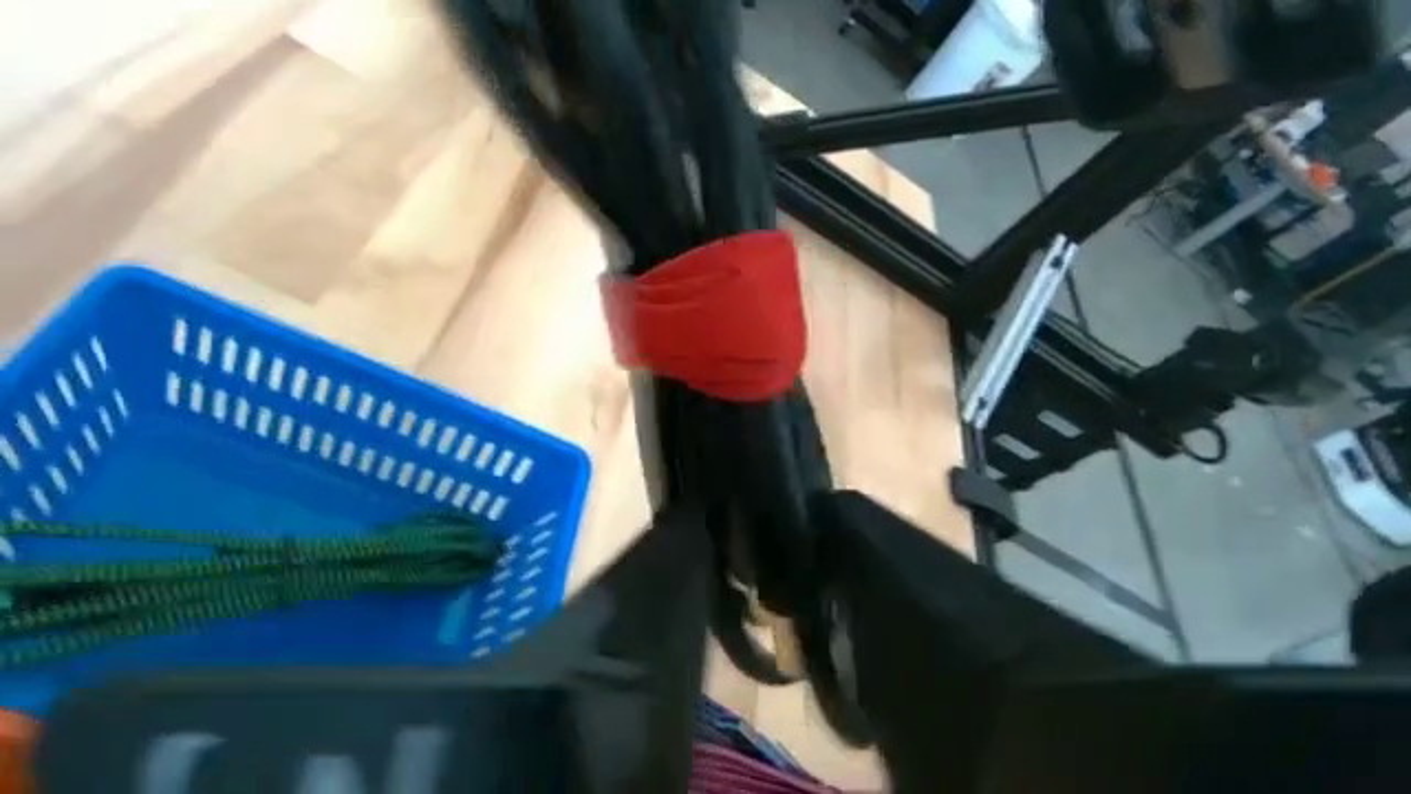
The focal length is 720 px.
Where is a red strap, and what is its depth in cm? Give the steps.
Position in the image: (708, 329)
Edge pixels: (613, 348), (800, 306)
Size in pixels = sqrt((800 - 613)^2 + (348 - 306)^2) = 192 px
Actual size: about 2.5 cm
Distance from the camera = focal length * actual size / size in pixels = 720 * 2.5 / 192 = 9.4 cm
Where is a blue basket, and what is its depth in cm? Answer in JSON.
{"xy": [192, 420], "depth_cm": 24.1}
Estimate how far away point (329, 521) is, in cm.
25.1
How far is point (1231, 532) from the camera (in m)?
2.754
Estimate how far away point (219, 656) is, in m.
0.212
